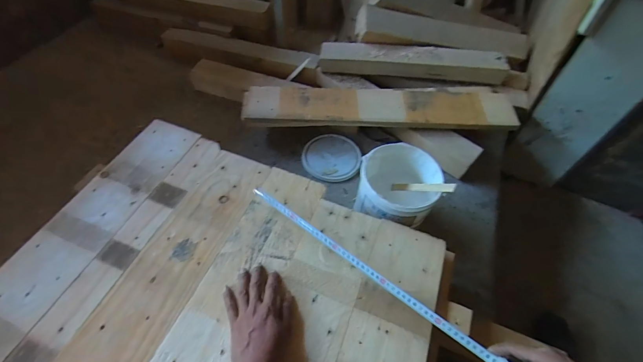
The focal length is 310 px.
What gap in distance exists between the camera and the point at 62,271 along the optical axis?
21.49 inches

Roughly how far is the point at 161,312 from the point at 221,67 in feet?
2.787

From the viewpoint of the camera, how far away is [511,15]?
1.494m

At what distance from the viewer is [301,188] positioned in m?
0.675

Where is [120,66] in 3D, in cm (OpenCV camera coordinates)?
(-74.6, -42.6, 114.5)

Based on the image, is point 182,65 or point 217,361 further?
point 182,65

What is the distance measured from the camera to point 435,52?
1.055 metres

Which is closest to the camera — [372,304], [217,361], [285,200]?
[217,361]

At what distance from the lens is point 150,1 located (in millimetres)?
1322

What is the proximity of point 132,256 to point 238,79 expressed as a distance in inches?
28.48

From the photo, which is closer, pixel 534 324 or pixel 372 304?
pixel 372 304

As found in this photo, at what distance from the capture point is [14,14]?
1.137 meters

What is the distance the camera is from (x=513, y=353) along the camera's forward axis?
42.7 centimetres

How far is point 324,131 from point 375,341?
660 mm

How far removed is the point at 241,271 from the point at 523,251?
0.922 m

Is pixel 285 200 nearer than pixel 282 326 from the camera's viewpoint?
No

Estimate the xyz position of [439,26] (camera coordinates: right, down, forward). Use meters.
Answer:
(0.410, -0.534, 1.070)

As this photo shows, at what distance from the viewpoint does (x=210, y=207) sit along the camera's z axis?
0.635 m

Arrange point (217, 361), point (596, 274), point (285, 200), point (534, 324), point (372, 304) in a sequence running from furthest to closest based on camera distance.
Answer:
point (596, 274) → point (534, 324) → point (285, 200) → point (372, 304) → point (217, 361)

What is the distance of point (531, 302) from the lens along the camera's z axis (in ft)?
3.217

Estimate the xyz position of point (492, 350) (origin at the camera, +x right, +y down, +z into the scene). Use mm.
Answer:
(250, 248, 453)

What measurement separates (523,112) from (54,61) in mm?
1657

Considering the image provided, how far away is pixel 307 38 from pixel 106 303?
1290 mm
